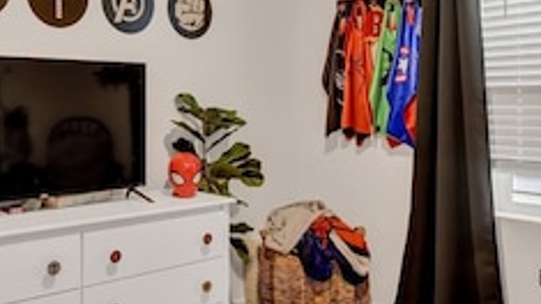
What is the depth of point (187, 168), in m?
2.826
